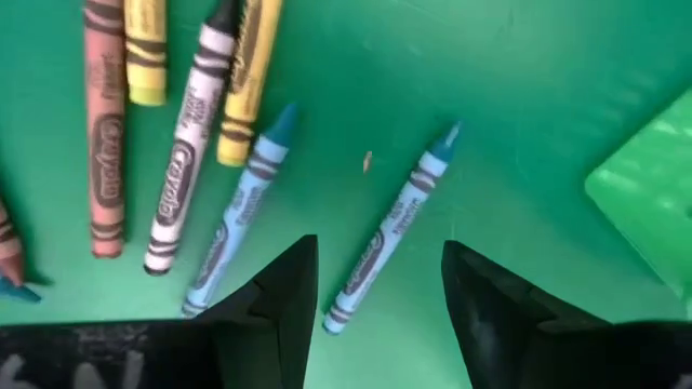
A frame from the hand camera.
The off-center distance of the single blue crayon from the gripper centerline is 0.4 centimeters right.
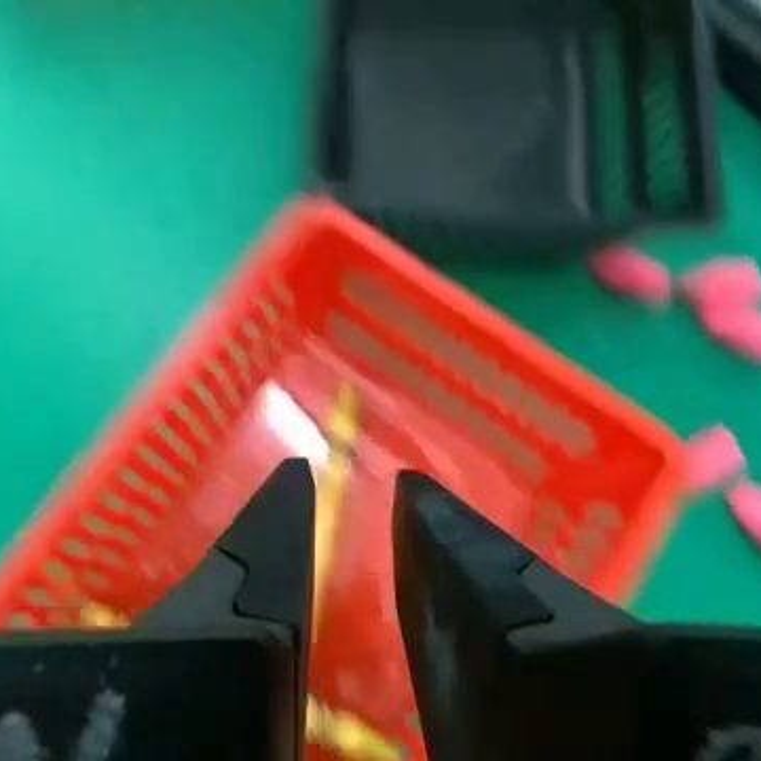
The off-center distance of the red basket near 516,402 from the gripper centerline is 5.0 centimeters right.
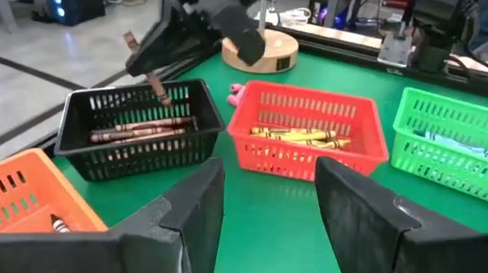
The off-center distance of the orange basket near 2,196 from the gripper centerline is 20.4 centimeters left.
